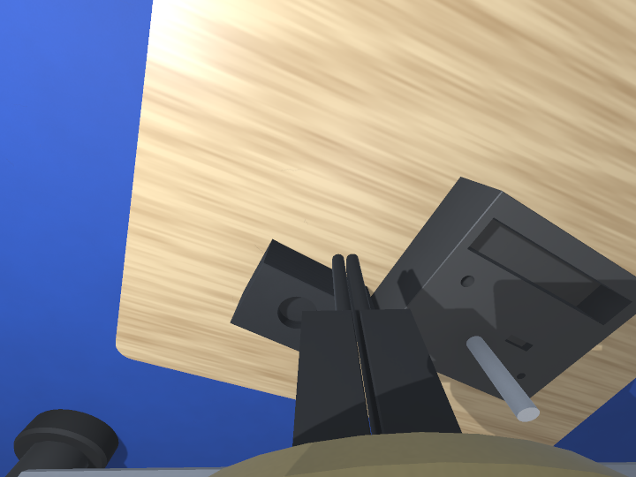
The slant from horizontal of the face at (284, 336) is 0 degrees.
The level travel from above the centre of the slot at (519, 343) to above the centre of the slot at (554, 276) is 5.4 centimeters.
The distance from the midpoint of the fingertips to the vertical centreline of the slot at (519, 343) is 15.4 centimeters.
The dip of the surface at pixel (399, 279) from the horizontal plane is 90 degrees.
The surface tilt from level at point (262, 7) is 0 degrees.
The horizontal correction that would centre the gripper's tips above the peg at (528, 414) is 12.8 centimeters.
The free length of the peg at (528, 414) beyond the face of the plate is 5.0 centimeters.
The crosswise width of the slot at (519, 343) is 0.7 centimeters.
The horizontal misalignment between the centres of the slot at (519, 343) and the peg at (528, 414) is 3.2 centimeters.
